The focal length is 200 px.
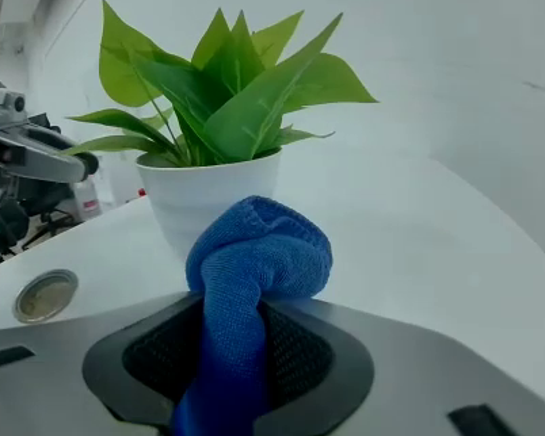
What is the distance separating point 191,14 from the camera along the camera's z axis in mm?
607

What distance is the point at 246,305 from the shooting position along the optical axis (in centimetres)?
9.2

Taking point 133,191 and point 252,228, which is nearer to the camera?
point 252,228

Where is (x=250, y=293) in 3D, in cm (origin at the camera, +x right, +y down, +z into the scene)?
(-1.0, 3.5, 9.4)

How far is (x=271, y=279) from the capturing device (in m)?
0.10

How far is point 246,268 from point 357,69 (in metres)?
0.72

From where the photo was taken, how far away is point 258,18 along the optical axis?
548 millimetres

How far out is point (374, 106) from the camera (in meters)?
0.57

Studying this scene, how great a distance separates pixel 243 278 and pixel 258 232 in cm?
2.3

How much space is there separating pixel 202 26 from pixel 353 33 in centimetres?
64.3

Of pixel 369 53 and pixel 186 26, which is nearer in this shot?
pixel 369 53

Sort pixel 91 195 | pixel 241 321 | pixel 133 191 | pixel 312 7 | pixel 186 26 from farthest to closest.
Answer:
pixel 91 195 → pixel 133 191 → pixel 186 26 → pixel 312 7 → pixel 241 321

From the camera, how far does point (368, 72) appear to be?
0.53 meters

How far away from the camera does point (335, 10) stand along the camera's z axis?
45.7 centimetres

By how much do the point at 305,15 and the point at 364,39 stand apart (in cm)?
21.7

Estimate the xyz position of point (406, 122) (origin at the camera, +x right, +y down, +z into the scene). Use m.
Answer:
(0.430, -0.281, 0.555)

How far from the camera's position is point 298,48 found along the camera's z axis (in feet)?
1.85
